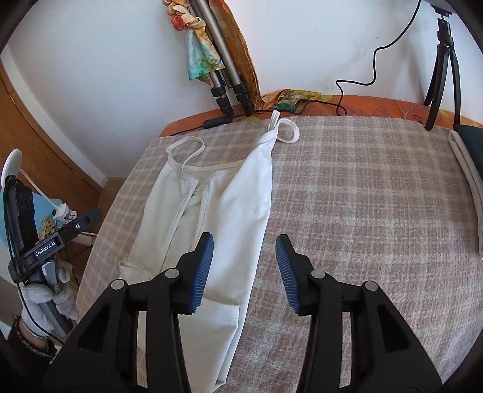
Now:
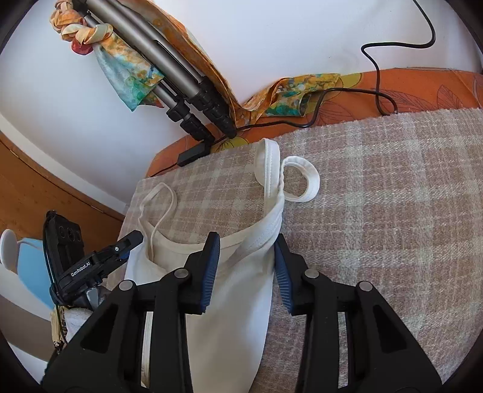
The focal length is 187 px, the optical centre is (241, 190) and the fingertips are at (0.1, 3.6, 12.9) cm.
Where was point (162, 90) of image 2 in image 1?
[215, 74]
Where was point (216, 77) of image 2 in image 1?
[252, 77]
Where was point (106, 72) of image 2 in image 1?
[189, 49]
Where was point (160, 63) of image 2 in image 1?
[225, 58]
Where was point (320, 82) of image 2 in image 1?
[308, 95]
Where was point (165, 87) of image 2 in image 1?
[219, 73]
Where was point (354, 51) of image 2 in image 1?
[332, 81]
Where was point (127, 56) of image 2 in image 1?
[209, 46]
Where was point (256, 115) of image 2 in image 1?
[267, 106]
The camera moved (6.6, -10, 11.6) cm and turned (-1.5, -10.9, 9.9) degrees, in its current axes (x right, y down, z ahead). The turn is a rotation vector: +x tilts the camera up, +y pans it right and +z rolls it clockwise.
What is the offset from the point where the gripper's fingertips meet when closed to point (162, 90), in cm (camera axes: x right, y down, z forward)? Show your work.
Same point in image 1: (215, 74)
Lens distortion: significant, but it mostly cancels in the depth
With the camera's turn undone = (215, 74) rotated by (1.5, 10.9, -9.9) degrees = (231, 73)
Parallax in x = 231 - 162 = 69 px
Pixels from centre = 231 - 241 = -10 px
Depth = (focal length × move right - pixels from centre × move ahead) / parallax = (187 × 6.6 - (-10) × 11.6) / 69 = (1234.2 - (-116)) / 69 = 1350.2 / 69 = 19.6 cm
Right of the camera ≈ -10.0 cm
Down from the camera ≈ -12.7 cm
From the fingertips = (right, down, depth) - fingertips = (-10.0, -12.7, 19.6) - (0.1, 3.6, 12.9) = (-10.1, -16.3, 6.7) cm
Would closing now pinch that exact spot? no
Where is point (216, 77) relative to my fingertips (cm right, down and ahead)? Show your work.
Same point in image 1: (252, 77)
Lens distortion: significant, but it mostly cancels in the depth
With the camera's turn undone = (252, 77) rotated by (1.5, 10.9, -9.9) degrees = (268, 65)
Parallax in x = 268 - 216 = 52 px
Pixels from centre = 268 - 241 = 27 px
Depth = (focal length × move right - pixels from centre × move ahead) / parallax = (187 × 6.6 - 27 × 11.6) / 52 = (1234.2 - 313.2) / 52 = 921 / 52 = 17.7 cm
Right of the camera ≈ -2.7 cm
Down from the camera ≈ -12.5 cm
From the fingertips = (right, down, depth) - fingertips = (-2.7, -12.5, 17.7) - (0.1, 3.6, 12.9) = (-2.8, -16.1, 4.8) cm
Would closing now pinch that exact spot? no
